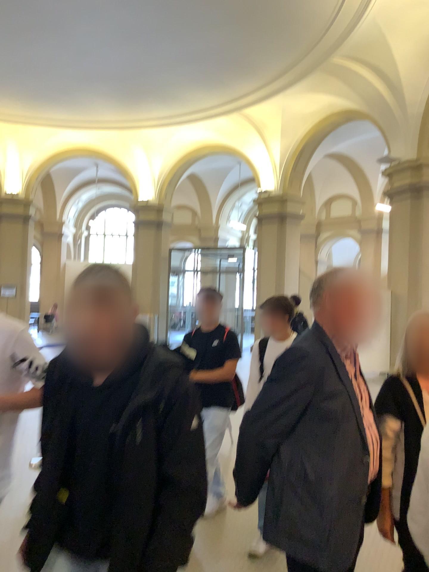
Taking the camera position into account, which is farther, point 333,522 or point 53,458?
point 333,522

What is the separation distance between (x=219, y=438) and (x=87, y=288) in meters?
2.59

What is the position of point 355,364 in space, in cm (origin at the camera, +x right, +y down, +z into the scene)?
(50, 29, 172)

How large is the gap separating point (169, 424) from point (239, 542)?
7.59 feet

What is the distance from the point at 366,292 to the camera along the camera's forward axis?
1725mm

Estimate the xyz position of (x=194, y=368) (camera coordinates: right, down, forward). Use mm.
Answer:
(-152, 609, 3439)

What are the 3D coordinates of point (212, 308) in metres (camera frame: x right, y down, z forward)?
(-0.02, 0.18, 3.51)

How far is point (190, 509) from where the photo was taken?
4.30 ft

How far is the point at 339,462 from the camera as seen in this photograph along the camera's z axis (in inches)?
61.7

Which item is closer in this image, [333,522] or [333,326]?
[333,522]

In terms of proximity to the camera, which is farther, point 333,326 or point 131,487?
point 333,326

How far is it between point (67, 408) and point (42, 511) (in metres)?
0.28

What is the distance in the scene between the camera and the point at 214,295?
3.54 m

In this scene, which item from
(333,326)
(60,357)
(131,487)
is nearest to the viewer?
(131,487)

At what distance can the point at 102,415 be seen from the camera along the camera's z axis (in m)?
1.35

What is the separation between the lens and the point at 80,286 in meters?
1.24

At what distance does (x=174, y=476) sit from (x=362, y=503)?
68 cm

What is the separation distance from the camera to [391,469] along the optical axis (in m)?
2.02

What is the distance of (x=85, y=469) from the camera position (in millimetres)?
1364

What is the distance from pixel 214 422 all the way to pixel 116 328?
237 centimetres

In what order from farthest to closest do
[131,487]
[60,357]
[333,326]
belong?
[333,326], [60,357], [131,487]

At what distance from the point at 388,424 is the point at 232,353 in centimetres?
157

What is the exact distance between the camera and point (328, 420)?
1.59 m
